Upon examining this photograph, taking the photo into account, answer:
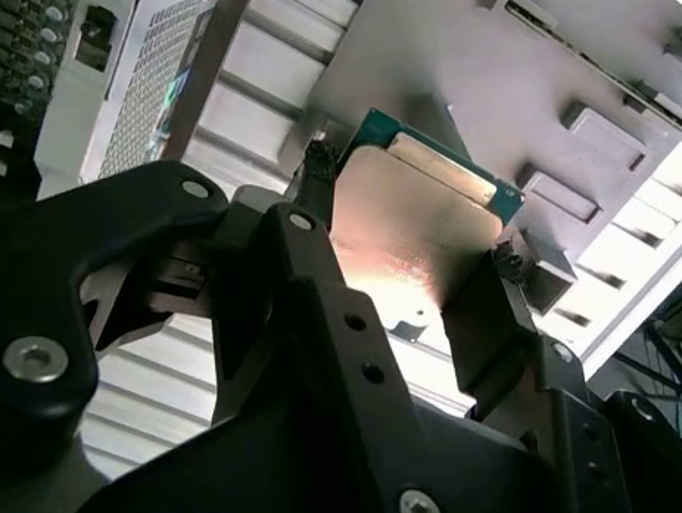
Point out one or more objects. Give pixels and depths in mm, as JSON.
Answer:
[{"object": "cpu", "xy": [420, 223], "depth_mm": 142}]

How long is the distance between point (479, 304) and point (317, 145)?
56 mm

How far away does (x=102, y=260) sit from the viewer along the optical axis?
83 millimetres

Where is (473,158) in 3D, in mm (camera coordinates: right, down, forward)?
(86, -63, 378)

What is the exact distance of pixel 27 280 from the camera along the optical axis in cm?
7.3

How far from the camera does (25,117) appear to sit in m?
0.353

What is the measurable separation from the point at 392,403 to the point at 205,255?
4.5cm

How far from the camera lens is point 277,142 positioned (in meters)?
0.383

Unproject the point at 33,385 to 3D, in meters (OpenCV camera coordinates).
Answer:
(-0.032, 0.014, 0.061)

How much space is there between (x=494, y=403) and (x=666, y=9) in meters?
0.313

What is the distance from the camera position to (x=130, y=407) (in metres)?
0.501

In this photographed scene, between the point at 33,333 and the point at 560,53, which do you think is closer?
the point at 33,333

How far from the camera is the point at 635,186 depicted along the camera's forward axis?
0.385 meters

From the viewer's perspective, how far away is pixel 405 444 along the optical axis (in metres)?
0.069

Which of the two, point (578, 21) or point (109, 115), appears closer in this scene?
point (109, 115)

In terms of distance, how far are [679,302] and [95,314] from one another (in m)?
1.537

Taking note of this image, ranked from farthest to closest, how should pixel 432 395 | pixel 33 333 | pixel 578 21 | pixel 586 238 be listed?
pixel 432 395
pixel 586 238
pixel 578 21
pixel 33 333

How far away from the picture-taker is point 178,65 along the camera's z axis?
306 mm
